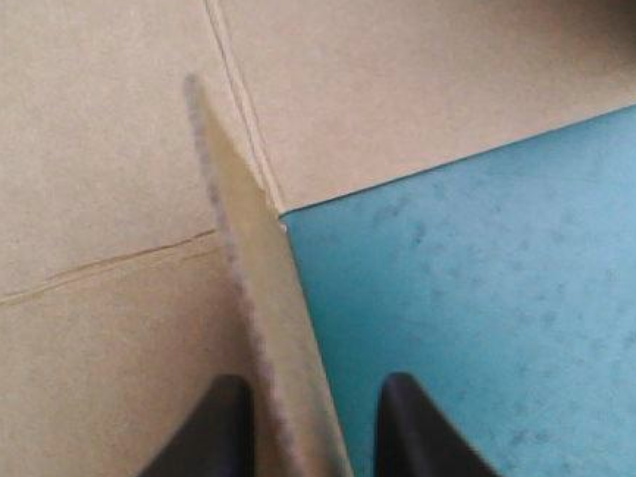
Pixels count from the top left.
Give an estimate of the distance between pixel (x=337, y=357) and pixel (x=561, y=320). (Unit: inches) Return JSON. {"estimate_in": 2.3}
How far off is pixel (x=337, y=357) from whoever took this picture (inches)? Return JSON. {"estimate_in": 7.5}
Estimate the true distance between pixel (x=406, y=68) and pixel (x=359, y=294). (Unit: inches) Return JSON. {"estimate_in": 2.4}
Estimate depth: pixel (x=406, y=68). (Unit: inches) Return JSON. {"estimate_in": 7.5}
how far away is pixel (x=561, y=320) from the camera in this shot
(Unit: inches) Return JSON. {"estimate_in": 7.4}
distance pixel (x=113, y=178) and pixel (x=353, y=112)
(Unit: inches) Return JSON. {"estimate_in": 2.6}
